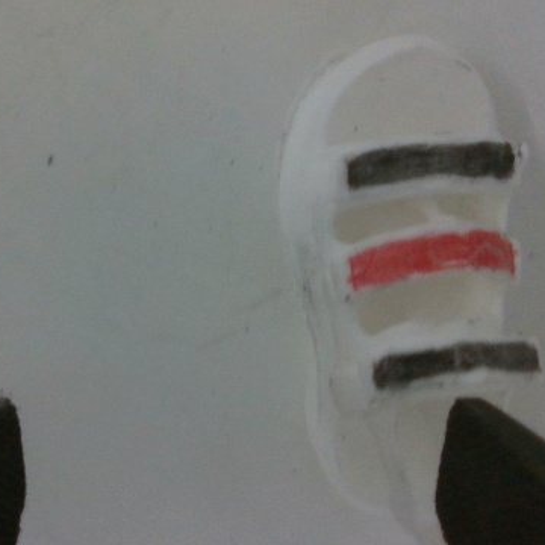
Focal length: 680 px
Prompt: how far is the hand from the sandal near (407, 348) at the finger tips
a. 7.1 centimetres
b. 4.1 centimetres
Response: a. 7.1 centimetres

